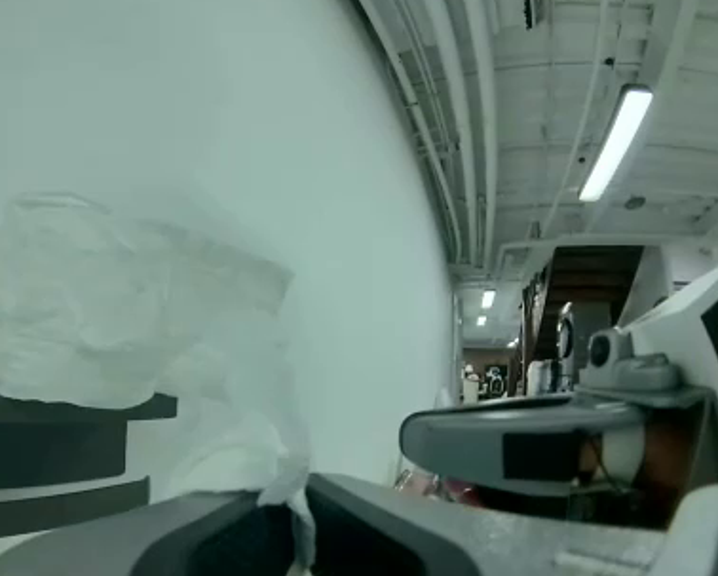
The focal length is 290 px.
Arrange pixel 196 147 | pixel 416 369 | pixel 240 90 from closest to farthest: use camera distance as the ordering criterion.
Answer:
1. pixel 196 147
2. pixel 240 90
3. pixel 416 369

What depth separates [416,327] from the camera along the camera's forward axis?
144.7 centimetres

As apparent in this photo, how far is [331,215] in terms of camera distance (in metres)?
0.632

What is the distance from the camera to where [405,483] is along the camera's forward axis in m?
1.020

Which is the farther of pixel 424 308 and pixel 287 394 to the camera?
pixel 424 308

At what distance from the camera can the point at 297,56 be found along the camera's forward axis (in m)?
0.578

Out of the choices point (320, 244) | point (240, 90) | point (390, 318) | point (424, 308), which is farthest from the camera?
point (424, 308)

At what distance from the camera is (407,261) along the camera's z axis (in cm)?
132.7

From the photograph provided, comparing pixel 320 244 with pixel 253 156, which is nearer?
pixel 253 156

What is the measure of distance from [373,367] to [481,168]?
7.158 feet

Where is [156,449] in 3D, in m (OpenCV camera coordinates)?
(-0.190, 0.157, 0.205)

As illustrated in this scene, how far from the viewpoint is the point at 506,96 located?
1.844m

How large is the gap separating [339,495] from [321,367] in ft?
1.537

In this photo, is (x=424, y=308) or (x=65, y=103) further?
(x=424, y=308)

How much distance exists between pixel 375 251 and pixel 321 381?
0.482 metres

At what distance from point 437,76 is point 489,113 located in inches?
20.74

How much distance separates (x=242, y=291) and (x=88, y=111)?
0.843ft

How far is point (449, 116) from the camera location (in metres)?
1.798

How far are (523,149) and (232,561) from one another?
9.534ft

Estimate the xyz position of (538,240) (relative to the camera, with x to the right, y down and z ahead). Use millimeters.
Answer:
(2146, -589, 3348)

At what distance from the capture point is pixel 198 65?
0.302 meters

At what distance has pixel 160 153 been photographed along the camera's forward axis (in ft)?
0.810

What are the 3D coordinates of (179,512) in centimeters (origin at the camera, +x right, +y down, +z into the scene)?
(-4.7, 6.3, 5.5)
